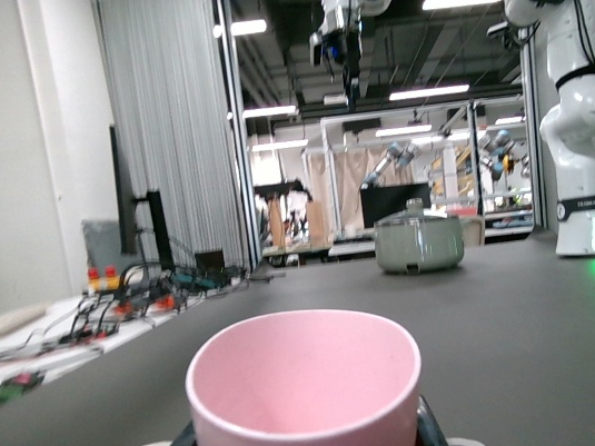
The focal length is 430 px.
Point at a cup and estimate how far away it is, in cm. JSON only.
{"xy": [301, 395], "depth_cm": 16.0}
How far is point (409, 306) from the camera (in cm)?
73.7
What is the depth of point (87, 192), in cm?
247.8
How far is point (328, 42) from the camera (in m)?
0.968
